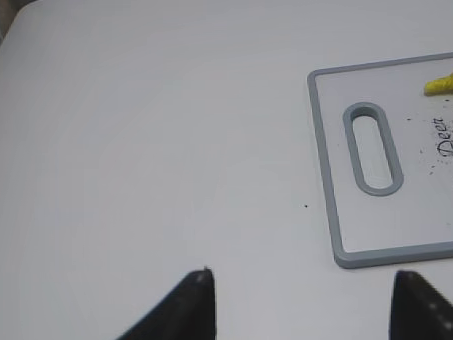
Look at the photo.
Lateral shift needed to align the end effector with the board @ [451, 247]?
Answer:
0.115 m right
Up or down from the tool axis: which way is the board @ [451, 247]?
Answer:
Down
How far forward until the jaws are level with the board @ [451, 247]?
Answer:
About 0.228 m
